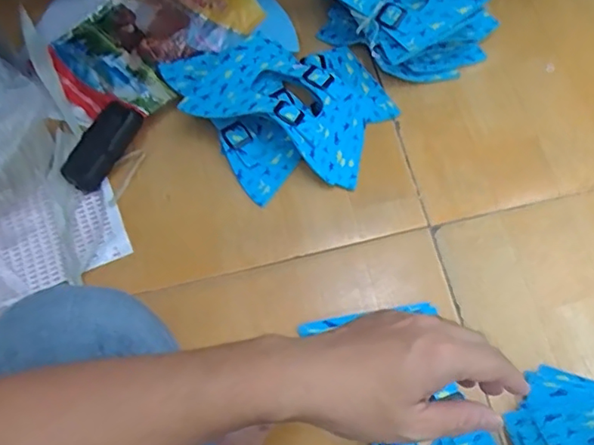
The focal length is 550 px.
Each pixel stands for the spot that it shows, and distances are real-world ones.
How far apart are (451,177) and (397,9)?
212 mm

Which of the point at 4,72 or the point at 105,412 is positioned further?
the point at 4,72

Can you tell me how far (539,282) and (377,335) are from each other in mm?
351

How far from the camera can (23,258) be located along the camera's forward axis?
0.646 metres

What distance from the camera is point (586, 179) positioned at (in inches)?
24.76

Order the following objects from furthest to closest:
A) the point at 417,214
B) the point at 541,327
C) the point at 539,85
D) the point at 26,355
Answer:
the point at 539,85 > the point at 417,214 > the point at 541,327 > the point at 26,355

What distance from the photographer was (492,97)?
26.99 inches

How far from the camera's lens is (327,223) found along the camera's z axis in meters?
0.631

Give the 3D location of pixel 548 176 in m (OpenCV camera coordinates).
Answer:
(0.301, -0.055, 0.633)

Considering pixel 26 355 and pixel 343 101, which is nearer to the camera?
pixel 26 355

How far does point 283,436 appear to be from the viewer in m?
0.520

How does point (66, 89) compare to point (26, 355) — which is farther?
point (66, 89)

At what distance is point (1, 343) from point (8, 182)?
0.349 metres

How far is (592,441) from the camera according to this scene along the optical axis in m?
0.452

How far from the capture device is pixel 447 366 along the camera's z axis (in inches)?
11.49

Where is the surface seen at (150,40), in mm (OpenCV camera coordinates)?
(-183, -230, 716)

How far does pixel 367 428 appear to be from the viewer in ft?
0.960

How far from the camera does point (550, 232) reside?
60.2cm

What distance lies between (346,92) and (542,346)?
14.41 inches

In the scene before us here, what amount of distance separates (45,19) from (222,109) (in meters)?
0.330

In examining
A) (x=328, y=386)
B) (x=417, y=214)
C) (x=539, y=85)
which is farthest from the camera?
(x=539, y=85)

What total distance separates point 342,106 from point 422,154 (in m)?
0.112

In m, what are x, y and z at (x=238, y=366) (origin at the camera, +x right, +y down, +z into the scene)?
(-0.031, 0.077, 0.299)
